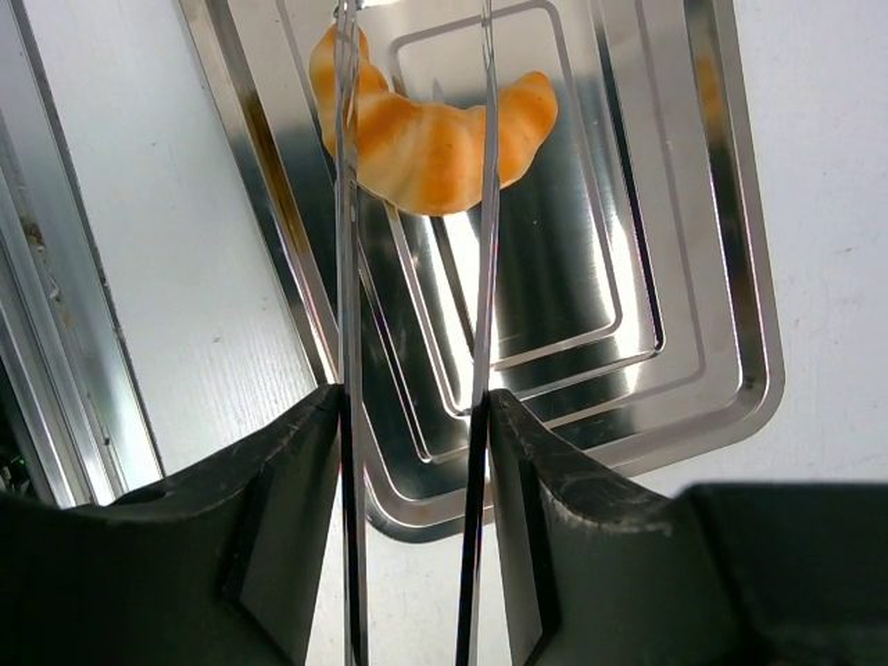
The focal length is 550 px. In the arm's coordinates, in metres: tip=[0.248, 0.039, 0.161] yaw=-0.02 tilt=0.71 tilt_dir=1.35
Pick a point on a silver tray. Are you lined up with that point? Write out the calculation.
Silver tray: pixel (636, 339)
Where the gripper would land if lowered straight down: (381, 317)
Error right in the image ≈ 0.145 m
Error up in the image ≈ -0.016 m
Image right, in the arm's axes = (cos(yaw), sin(yaw)) = (cos(-0.02), sin(-0.02)) = (1.000, -0.020)
Image up, in the arm's axes = (-sin(yaw), cos(yaw)) = (0.020, 1.000)
Move = error right · image right + error up · image up = 0.145 · (1.000, -0.020) + (-0.016) · (0.020, 1.000) = (0.145, -0.019) m
Target = tip + move = (0.248, 0.039) + (0.145, -0.019) = (0.393, 0.020) m
Length of the move = √(0.145² + (-0.019)²) = 0.146 m
Lined up (within 0.02 m)? 0.146 ≥ 0.02, so no
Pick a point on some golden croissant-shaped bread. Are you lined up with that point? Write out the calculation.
Golden croissant-shaped bread: pixel (421, 151)
Where the gripper would land if lowered straight down: (381, 317)
Error right in the image ≈ 0.016 m
Error up in the image ≈ 0.079 m
Image right, in the arm's axes = (cos(yaw), sin(yaw)) = (cos(-0.02), sin(-0.02)) = (1.000, -0.020)
Image up, in the arm's axes = (-sin(yaw), cos(yaw)) = (0.020, 1.000)
Move = error right · image right + error up · image up = 0.016 · (1.000, -0.020) + 0.079 · (0.020, 1.000) = (0.018, 0.079) m
Target = tip + move = (0.248, 0.039) + (0.018, 0.079) = (0.266, 0.118) m
Length of the move = √(0.018² + 0.079²) = 0.081 m
Lined up (within 0.02 m)? 0.081 ≥ 0.02, so no
